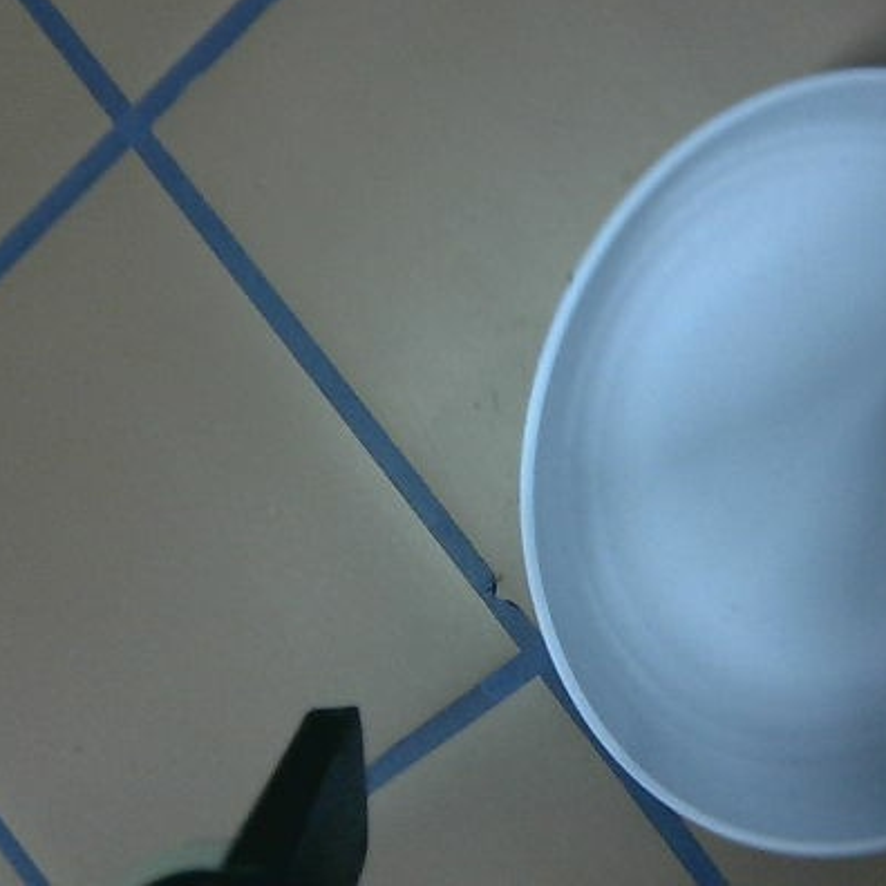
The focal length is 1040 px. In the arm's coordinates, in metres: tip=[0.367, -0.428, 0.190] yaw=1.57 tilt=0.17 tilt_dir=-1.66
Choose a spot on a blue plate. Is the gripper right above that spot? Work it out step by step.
Blue plate: at (855, 462)
Where the gripper would land: (727, 487)
Offset right in the image ≈ 0.038 m
Offset up in the image ≈ 0.007 m
Image right, in the arm's axes = (cos(yaw), sin(yaw)) = (cos(1.57), sin(1.57)) = (0.001, 1.000)
Image up, in the arm's axes = (-sin(yaw), cos(yaw)) = (-1.000, 0.001)
Move = offset right × image right + offset up × image up = 0.038 × (0.001, 1.000) + 0.007 × (-1.000, 0.001) = (-0.007, 0.038) m
New position = tip + move = (0.367, -0.428) + (-0.007, 0.038) = (0.360, -0.390) m
Distance to move = √((-0.007)² + 0.038²) = 0.039 m
Lined up (within 0.02 m)? 0.039 ≥ 0.02, so no
